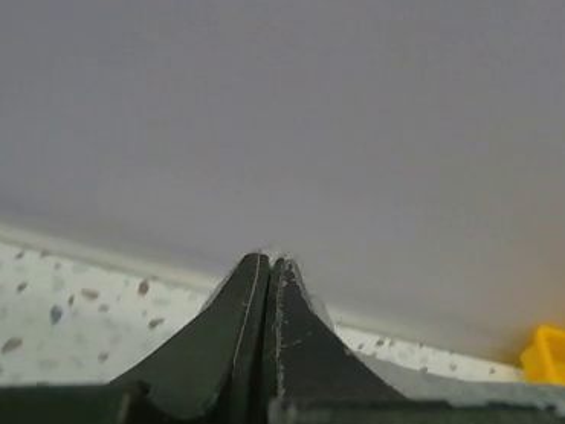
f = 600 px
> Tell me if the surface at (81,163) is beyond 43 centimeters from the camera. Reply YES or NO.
YES
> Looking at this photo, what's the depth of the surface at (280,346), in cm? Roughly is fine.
Looks like 9 centimeters.
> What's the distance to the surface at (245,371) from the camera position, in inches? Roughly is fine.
Roughly 3 inches from the viewpoint.
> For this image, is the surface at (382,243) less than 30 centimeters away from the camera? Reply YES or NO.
NO
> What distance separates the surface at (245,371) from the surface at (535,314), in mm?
832 millimeters
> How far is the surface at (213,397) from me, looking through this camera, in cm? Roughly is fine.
Its depth is about 7 centimeters.
